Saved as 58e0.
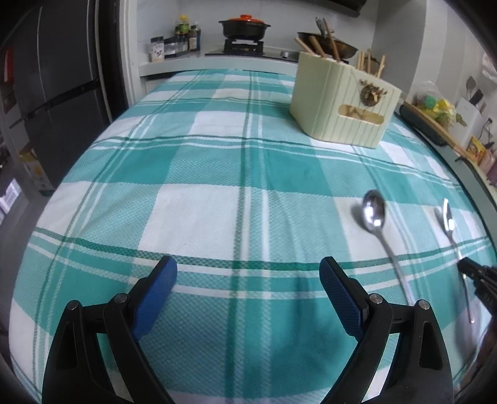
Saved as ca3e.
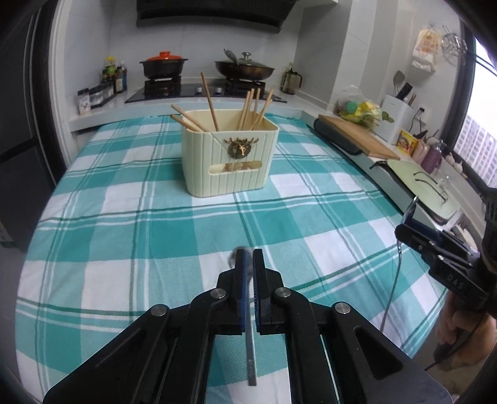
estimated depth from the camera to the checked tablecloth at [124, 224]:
27 centimeters.
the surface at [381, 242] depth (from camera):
32 centimeters.
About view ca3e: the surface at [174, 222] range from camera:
29 centimeters.
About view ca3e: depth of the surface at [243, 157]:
31 centimeters.
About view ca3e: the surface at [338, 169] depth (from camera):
51 centimeters.
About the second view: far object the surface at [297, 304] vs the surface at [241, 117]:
The surface at [241, 117].
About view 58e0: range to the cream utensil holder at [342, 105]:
22 centimeters.
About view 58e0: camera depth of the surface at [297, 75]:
27 centimeters.
